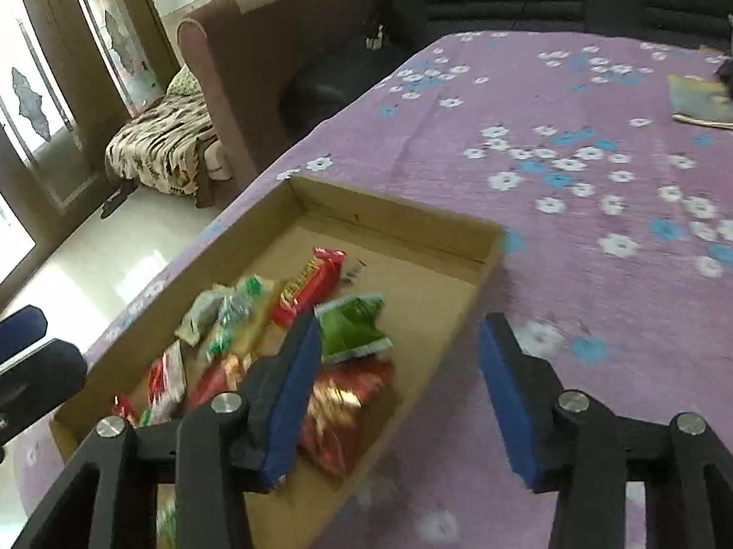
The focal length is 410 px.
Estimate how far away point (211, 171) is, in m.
1.545
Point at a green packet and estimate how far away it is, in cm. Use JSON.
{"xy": [353, 328], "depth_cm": 21.8}
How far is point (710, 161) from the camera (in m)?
0.293
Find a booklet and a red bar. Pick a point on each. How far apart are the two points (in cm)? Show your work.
Booklet: at (702, 99), depth ≈ 35.9 cm
Red bar: at (307, 285), depth ≈ 27.1 cm
Gap in the image plane ≈ 44.6 cm
Depth gap = 35.9 - 27.1 = 8.8 cm
Distance = sqrt(gap in the image plane^2 + depth gap^2) = sqrt(44.6^2 + 8.8^2) = 45.5 cm
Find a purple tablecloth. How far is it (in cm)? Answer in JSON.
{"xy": [636, 265], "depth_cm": 24.1}
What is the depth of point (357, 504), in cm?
17.1
